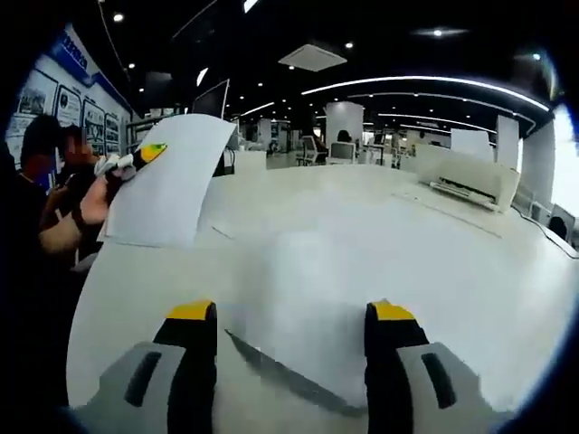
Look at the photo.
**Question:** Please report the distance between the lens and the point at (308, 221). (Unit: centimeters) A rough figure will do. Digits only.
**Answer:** 26

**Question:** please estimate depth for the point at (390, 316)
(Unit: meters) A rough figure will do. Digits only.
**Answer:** 0.08

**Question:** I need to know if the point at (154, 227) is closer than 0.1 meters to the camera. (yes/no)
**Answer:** No

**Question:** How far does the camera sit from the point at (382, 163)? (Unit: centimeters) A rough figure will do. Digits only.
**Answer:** 336

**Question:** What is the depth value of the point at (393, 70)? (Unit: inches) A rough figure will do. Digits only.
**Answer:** 102

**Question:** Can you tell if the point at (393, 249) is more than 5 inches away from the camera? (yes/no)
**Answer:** Yes

